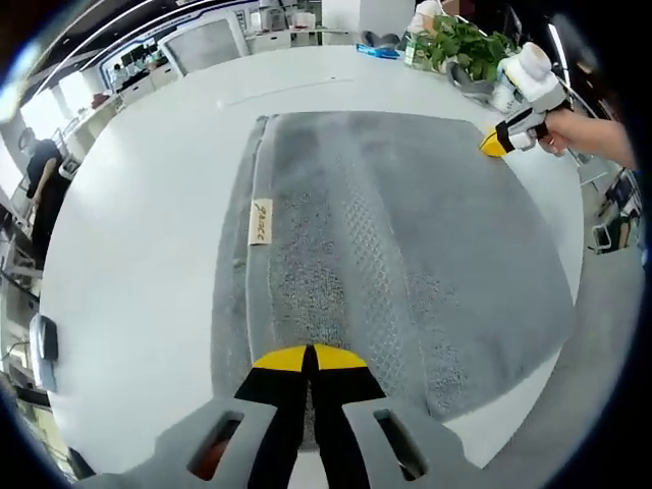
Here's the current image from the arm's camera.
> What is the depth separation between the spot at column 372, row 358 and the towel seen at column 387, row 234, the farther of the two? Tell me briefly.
The towel seen at column 387, row 234 is farther by 3.6 cm.
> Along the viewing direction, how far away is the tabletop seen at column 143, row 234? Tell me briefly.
Approximately 16.4 cm.
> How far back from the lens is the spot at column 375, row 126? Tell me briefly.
20.6 cm from the camera.
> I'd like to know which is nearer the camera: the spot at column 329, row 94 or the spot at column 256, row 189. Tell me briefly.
The spot at column 256, row 189, it seems.
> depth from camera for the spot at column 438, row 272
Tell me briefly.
Its depth is about 12.9 cm.
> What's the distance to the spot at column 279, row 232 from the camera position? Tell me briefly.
I'd say 15.0 cm.
